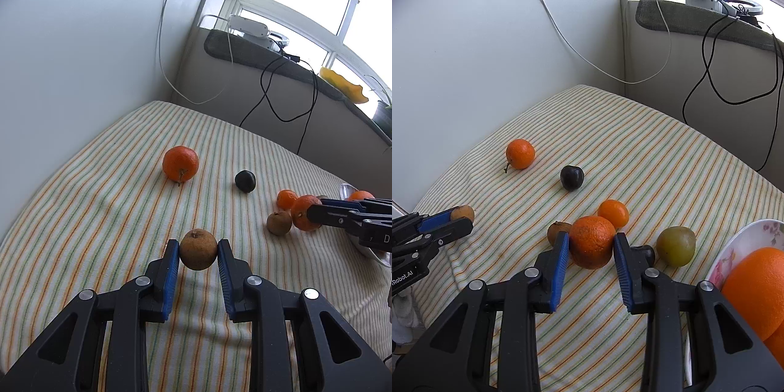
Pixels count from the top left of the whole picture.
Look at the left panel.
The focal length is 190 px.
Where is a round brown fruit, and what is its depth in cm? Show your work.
Pixel: (198, 249)
Endpoints: (186, 266), (210, 232)
Size in the image = √((210 - 186)² + (266 - 232)²) = 42 px
True size ≈ 2.6 cm
Distance from the camera = focal length × true size / size in the image = 190 × 2.6 / 42 = 11.8 cm
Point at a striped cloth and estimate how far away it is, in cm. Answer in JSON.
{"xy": [94, 222], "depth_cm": 13.4}
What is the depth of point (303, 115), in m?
0.450
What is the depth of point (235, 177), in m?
0.216
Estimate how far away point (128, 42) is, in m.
0.175
